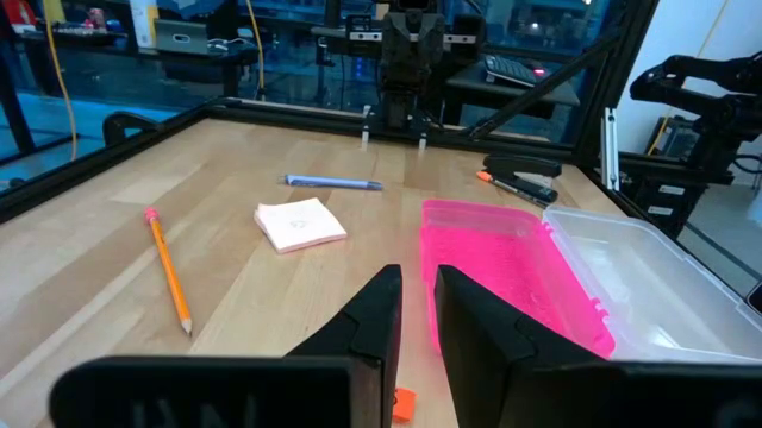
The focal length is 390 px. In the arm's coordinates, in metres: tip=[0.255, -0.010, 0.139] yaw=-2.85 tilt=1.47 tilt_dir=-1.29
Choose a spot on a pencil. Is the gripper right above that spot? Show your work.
Pencil: at (168, 268)
Where the gripper would land: below the image
Offset right in the image ≈ -0.181 m
Offset up in the image ≈ 0.186 m
Image right, in the arm's axes = (cos(yaw), sin(yaw)) = (cos(-2.85), sin(-2.85)) = (-0.958, -0.287)
Image up, in the arm's axes = (-sin(yaw), cos(yaw)) = (0.287, -0.958)
Move = offset right * image right + offset up * image up = -0.181 * (-0.958, -0.287) + 0.186 * (0.287, -0.958) = (0.227, -0.126) m
Target = tip + move = (0.255, -0.010) + (0.227, -0.126) = (0.482, -0.136) m
Distance to move = sqrt(0.227^2 + (-0.126)^2) = 0.260 m
Lined up (within 0.02 m)? 0.260 >= 0.02, so no
